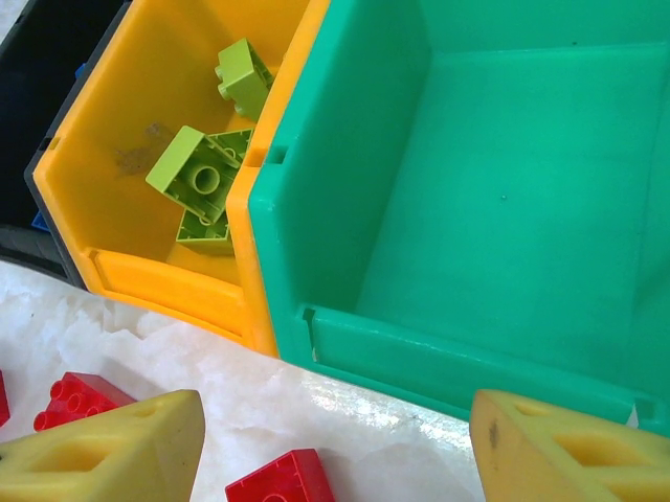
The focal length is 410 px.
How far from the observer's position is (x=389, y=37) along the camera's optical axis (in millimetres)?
164

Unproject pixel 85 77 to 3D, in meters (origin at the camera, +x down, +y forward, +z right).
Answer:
(-0.084, 0.193, -0.119)

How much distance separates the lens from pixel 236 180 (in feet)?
0.421

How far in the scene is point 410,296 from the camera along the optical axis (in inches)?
6.71

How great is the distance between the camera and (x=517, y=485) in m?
0.072

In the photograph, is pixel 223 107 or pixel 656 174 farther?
pixel 223 107

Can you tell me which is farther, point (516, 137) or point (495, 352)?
point (516, 137)

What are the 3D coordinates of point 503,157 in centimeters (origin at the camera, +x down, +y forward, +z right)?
(-4.3, 17.8, 7.3)

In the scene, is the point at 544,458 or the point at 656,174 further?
the point at 656,174

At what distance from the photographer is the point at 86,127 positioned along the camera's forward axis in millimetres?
186

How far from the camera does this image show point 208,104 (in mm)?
242

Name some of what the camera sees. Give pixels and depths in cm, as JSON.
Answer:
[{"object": "red lego", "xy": [283, 483], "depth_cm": 14.7}, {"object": "green bin", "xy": [450, 356], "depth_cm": 11.8}]

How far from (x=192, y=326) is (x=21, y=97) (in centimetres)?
19.5

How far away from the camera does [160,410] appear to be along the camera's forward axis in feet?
0.258

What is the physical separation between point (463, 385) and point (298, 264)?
0.200 ft

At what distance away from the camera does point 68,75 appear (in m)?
0.284

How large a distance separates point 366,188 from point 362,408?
8.9cm

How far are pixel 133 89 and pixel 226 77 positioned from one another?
49 mm
